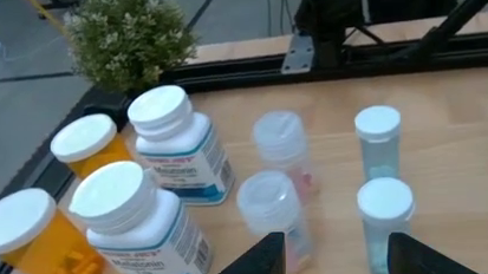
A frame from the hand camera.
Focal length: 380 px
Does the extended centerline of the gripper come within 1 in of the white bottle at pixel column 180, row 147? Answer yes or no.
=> no
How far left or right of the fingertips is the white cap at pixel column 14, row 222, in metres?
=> Should be 0.172 m to the left.
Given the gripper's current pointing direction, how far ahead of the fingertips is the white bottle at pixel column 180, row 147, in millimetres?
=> Still 143 mm.
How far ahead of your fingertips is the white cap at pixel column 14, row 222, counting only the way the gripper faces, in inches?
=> About 3.8 in, forward only.
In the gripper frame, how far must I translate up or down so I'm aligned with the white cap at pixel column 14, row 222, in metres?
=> You'd move 0.037 m down.
